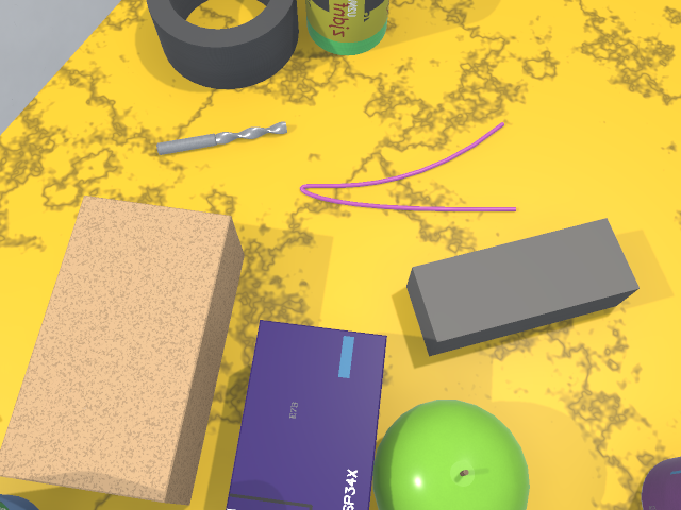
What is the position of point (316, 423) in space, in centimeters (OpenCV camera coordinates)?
(-1.2, 8.6, 33.5)

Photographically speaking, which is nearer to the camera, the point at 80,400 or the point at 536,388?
the point at 80,400

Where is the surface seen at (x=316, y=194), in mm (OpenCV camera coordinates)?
(-17, -42, 462)

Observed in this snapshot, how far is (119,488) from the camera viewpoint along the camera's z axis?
1.086 ft

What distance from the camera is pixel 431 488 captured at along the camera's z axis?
32.2 centimetres

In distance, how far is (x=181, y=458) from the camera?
1.155 feet

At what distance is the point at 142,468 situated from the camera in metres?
0.335

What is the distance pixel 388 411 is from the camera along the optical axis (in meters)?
0.410

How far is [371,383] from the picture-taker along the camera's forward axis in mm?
343

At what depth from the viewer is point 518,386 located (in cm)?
41.6

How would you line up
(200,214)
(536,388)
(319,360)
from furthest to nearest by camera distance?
(536,388)
(200,214)
(319,360)

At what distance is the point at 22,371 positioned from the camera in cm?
41.7

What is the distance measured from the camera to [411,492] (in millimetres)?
326

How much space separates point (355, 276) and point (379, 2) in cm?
19.8

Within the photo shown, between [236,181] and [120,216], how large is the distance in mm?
103

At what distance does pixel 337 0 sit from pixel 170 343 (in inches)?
10.34

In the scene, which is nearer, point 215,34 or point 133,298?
point 133,298

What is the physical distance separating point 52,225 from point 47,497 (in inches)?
7.03

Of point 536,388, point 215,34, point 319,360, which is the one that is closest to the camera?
point 319,360

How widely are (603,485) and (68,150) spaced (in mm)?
423

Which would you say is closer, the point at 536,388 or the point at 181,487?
the point at 181,487

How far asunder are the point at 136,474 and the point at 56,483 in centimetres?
4.0

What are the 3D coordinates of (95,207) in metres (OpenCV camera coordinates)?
(-0.145, -0.028, 0.389)
